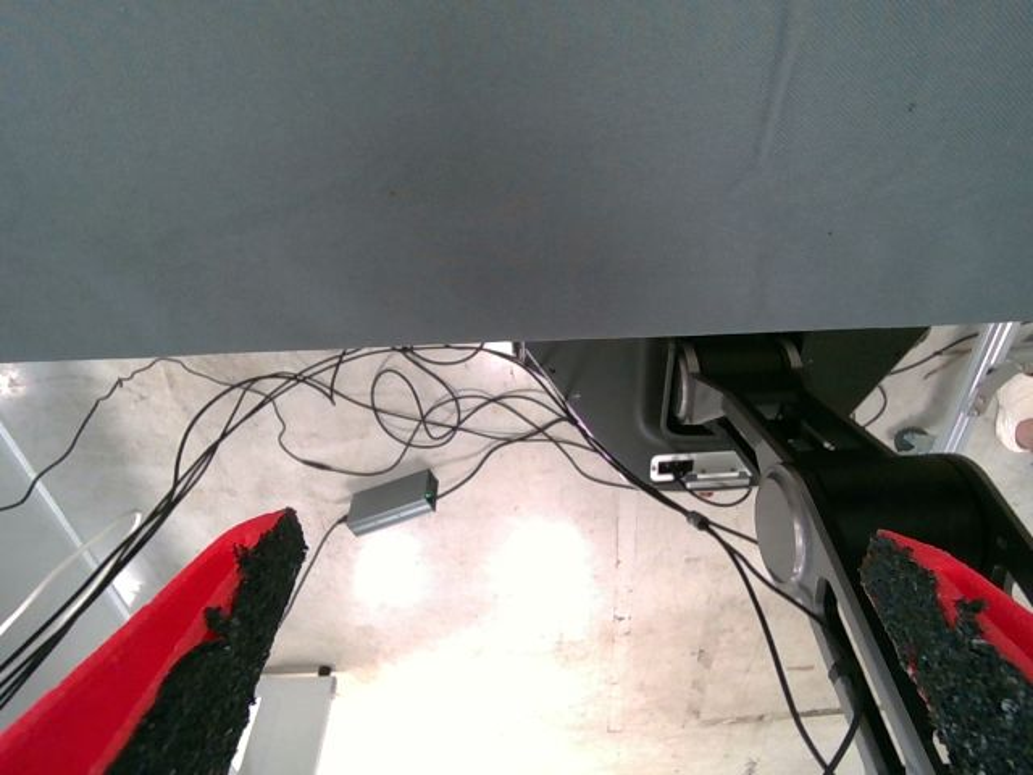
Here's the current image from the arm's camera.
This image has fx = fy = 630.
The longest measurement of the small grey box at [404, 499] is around 0.22 m.
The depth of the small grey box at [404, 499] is 1.42 m.
